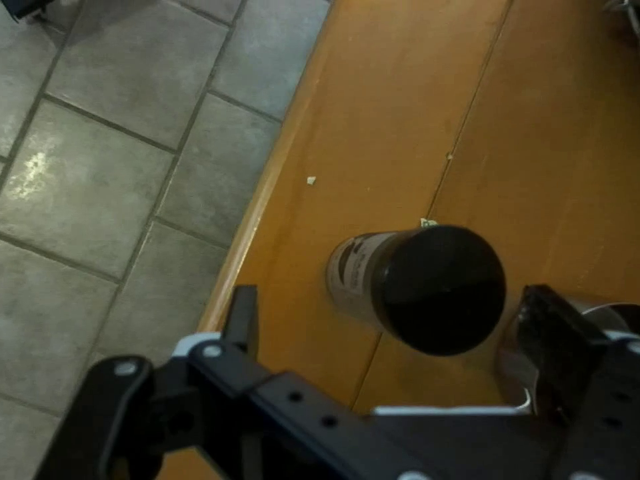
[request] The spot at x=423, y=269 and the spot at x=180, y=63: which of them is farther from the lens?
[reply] spot at x=180, y=63
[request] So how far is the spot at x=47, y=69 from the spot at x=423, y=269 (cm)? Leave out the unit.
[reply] 110.7
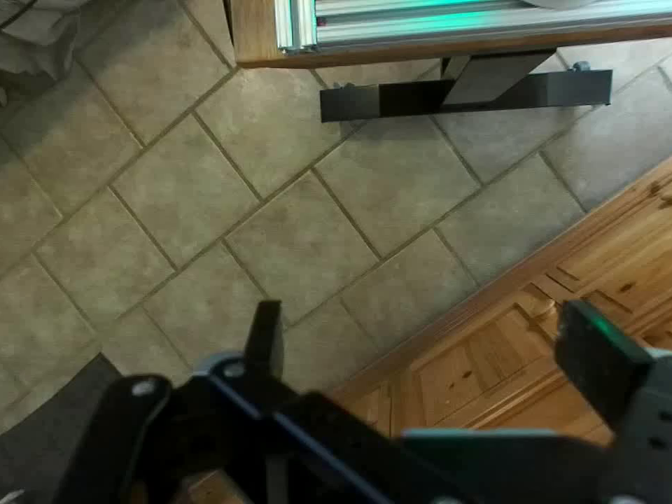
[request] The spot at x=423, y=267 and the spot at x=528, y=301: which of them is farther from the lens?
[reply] spot at x=423, y=267
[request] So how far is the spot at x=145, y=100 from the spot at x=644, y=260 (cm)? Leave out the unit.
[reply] 117.1
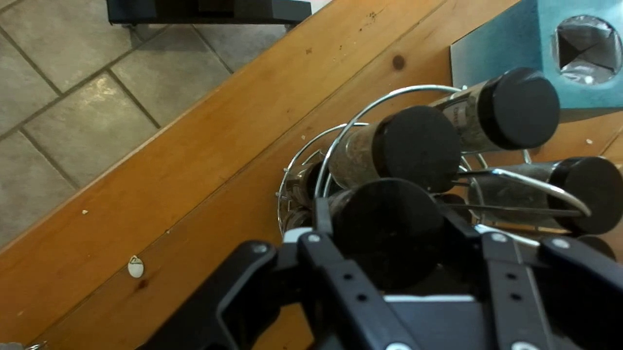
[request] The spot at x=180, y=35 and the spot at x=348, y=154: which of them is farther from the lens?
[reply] spot at x=180, y=35
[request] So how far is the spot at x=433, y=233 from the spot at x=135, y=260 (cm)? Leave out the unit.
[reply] 31.0
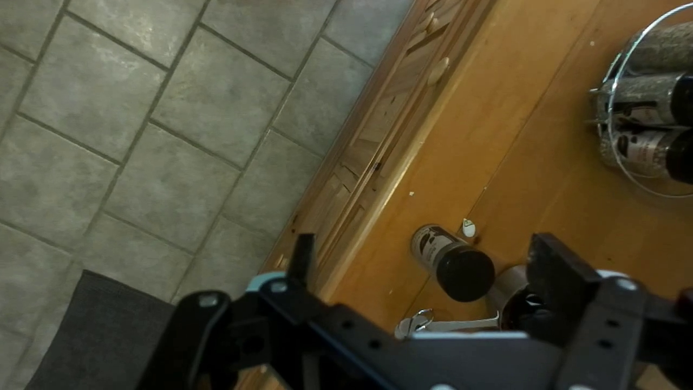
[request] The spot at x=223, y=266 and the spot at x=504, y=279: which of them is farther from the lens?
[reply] spot at x=223, y=266
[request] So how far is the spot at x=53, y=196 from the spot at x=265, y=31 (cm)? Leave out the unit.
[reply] 76.3
